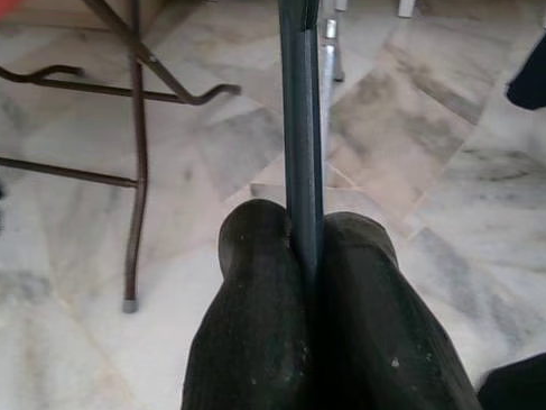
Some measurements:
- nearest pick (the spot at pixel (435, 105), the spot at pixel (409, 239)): The spot at pixel (409, 239)
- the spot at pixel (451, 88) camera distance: 111.6 centimetres
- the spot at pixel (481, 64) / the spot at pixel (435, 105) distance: 20.5 centimetres
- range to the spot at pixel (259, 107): 110.0 centimetres
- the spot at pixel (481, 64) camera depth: 116.1 centimetres
